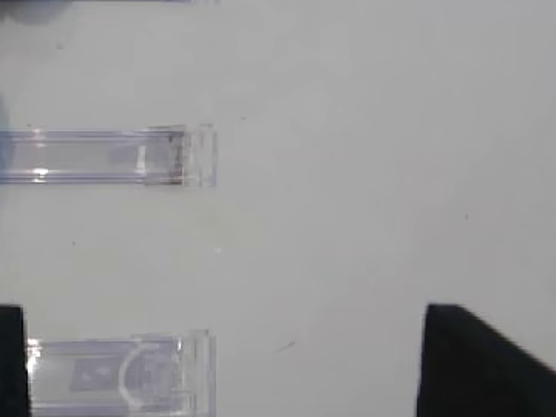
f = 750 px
I'm checking: the surface at column 115, row 320 further than 20 cm from the camera?
Yes.
the surface at column 74, row 374 vs the surface at column 303, row 192, which is further away
The surface at column 303, row 192.
Estimate depth: the surface at column 328, row 389. Measure in centimetres.
33.5 cm.
Check if the surface at column 542, row 389 is closer to camera than the surface at column 465, row 62.
Yes.
Checking: how far is the surface at column 42, row 40 from my camera right now? Measure in centimetres.
45.4 cm.
Can you estimate how far the surface at column 465, row 62 is from the surface at column 74, row 374? Measure in centimetres.
28.9 cm.
